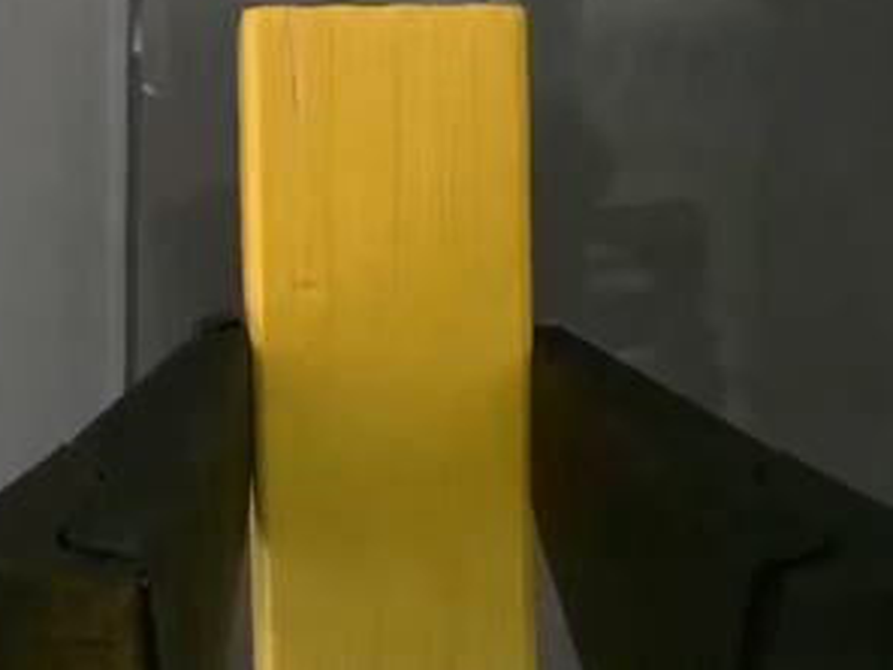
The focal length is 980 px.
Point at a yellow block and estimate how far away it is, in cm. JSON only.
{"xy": [381, 245], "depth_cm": 9.6}
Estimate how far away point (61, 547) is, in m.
0.06
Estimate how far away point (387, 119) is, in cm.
9.6
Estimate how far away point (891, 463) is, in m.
0.14
